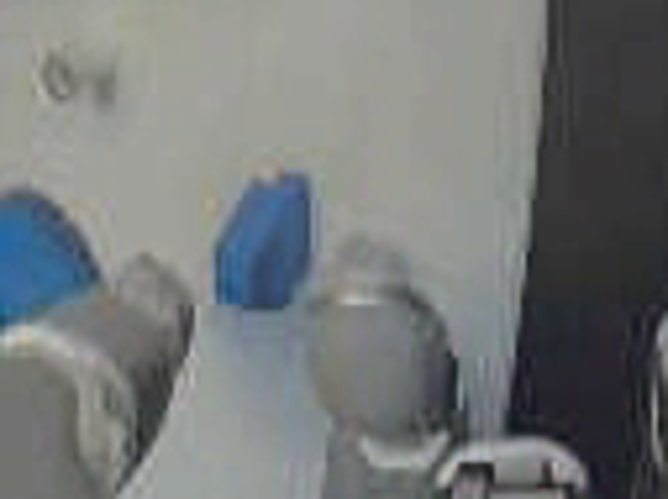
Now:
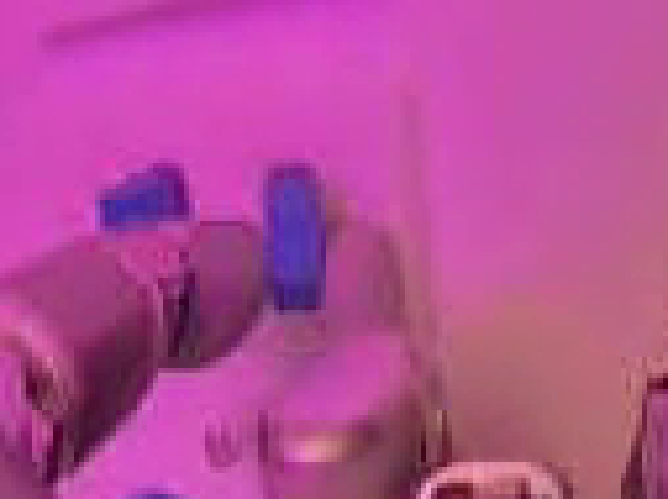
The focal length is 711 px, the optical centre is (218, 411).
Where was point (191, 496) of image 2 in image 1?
[42, 179]
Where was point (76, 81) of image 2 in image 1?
out of view
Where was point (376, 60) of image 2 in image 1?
out of view
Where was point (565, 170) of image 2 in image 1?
out of view
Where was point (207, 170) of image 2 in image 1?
out of view
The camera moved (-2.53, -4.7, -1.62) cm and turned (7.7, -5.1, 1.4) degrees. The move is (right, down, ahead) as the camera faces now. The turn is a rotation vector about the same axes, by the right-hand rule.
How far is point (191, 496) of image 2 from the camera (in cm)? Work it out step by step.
In image 1: (42, 179)
Lens distortion: too large to triangulate
Depth by eye ≈ 22.3 cm
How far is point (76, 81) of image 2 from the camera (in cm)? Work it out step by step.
In image 1: out of view, so can't triangulate
Depth by eye ≈ 17.8 cm
